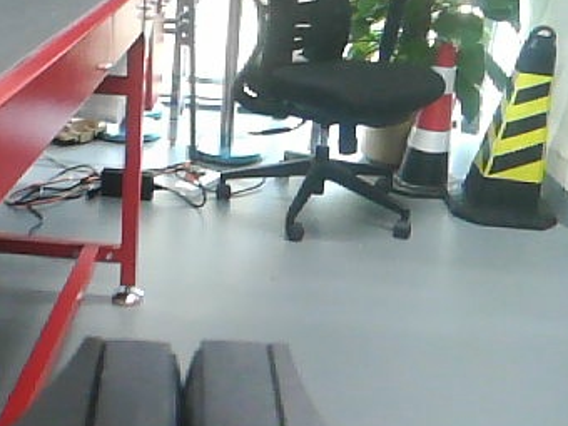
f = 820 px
Need the farther of the spot at pixel (248, 351) and the spot at pixel (187, 301) from the camera. Answer in a sentence.

Comparing the spot at pixel (248, 351) with the spot at pixel (187, 301), the object at greater depth is the spot at pixel (187, 301).

What's the camera depth reading for the spot at pixel (400, 258)? In m, please. Answer in a sentence.

The distance between the lens and the spot at pixel (400, 258) is 2.53 meters.

How far away does the spot at pixel (520, 87) sit from the point where this was shot? In m, please. Answer in a sentence.

Relative to the camera, the spot at pixel (520, 87) sits at a depth of 2.79 meters.

